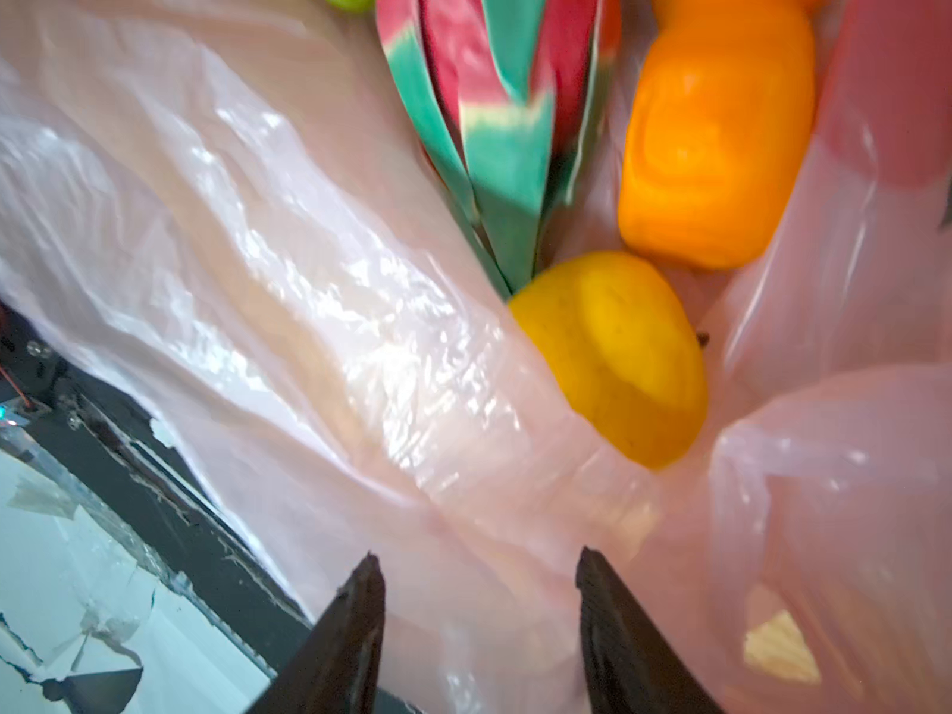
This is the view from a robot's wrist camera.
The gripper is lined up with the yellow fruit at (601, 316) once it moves 3.8 cm right and 3.9 cm up.
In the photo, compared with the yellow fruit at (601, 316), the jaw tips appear lower.
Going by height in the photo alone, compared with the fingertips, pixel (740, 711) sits lower.
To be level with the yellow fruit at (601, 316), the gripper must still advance 5.3 cm.
